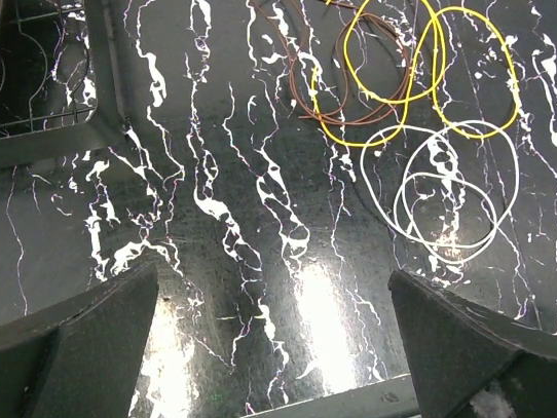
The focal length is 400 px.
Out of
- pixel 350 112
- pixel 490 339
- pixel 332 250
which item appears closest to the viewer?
pixel 490 339

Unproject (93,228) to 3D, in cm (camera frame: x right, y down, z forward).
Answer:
(-15.5, 1.6, 33.4)

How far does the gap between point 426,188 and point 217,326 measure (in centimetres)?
22.4

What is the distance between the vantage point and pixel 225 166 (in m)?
0.35

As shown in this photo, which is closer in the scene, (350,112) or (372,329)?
(372,329)

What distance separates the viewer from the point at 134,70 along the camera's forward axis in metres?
0.36

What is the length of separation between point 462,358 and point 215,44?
355 millimetres

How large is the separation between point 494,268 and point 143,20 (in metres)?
0.40

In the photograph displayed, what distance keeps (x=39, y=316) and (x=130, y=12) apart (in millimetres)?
361

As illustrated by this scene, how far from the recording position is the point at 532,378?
0.07m

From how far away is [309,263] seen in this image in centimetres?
34.5

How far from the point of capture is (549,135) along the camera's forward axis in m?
0.39

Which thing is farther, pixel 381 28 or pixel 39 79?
pixel 381 28

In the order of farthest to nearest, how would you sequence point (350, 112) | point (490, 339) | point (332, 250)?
point (350, 112)
point (332, 250)
point (490, 339)

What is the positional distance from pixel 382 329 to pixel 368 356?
2.7cm

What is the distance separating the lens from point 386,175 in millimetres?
368

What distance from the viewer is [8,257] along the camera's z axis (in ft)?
1.06

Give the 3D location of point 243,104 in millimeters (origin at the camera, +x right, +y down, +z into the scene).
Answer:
(-32, -95, 368)

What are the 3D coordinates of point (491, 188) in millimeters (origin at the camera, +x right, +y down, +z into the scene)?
(201, -19, 375)

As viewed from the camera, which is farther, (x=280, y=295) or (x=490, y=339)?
(x=280, y=295)

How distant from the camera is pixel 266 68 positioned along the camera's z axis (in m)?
0.38

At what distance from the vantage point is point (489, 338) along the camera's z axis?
3.28 inches

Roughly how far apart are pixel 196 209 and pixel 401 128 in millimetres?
203
